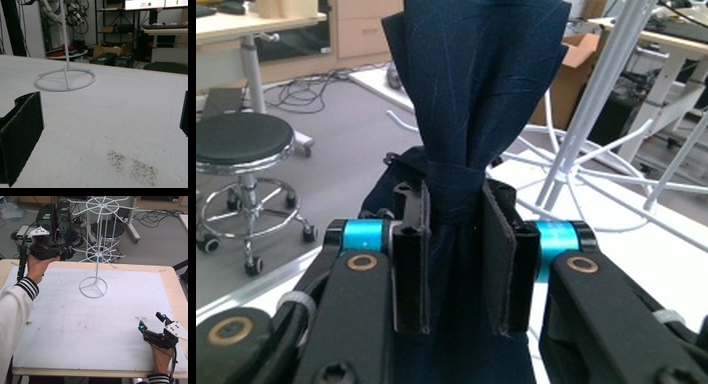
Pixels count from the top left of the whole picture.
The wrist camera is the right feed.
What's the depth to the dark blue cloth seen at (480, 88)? That's 9.4 cm.
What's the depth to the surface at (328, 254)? That's 7.8 cm.
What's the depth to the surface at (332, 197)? That's 143.2 cm.
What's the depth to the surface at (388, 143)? That's 186.0 cm.
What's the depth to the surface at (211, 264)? That's 105.2 cm.
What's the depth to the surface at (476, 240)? That's 10.4 cm.
